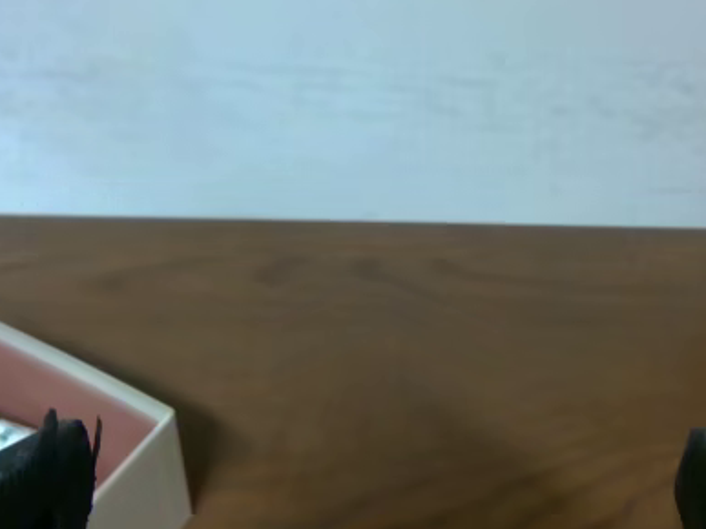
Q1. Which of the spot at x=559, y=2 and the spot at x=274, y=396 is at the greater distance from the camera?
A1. spot at x=559, y=2

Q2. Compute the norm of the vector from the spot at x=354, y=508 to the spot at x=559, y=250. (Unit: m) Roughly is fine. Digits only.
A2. 0.36

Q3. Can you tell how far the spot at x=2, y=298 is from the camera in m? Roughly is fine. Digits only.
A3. 0.50

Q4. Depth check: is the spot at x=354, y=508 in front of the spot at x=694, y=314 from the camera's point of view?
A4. yes

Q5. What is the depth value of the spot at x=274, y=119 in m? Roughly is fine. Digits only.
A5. 0.56

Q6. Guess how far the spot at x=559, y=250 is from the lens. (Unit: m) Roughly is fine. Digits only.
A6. 0.60

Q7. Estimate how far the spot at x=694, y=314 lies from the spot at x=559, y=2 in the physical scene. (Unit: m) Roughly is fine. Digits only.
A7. 0.31

